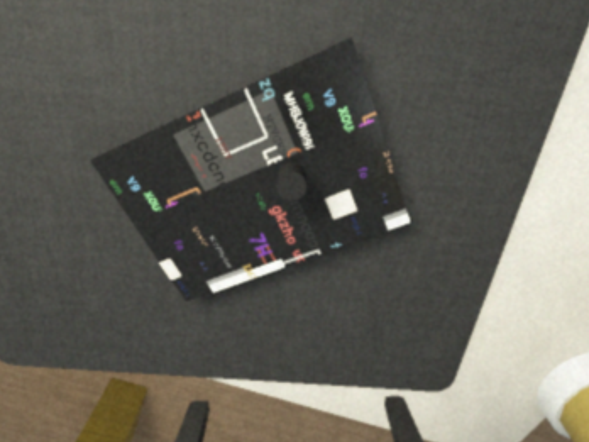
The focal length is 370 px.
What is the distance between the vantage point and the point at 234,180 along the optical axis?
0.235m

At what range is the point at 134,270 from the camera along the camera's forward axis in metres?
0.277

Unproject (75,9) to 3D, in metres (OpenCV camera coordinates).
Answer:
(-0.122, -0.117, 0.206)

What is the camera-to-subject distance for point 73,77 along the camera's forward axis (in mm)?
220

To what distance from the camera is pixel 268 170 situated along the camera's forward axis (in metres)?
0.232

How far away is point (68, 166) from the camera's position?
24.3 cm

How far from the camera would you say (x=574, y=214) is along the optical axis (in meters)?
0.258

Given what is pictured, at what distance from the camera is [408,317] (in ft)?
0.963

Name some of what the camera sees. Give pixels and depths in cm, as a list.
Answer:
- book (234, 166): 23.2 cm

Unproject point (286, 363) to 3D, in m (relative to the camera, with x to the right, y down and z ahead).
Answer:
(-0.007, 0.125, 0.316)

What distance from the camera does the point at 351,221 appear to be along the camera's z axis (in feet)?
0.809
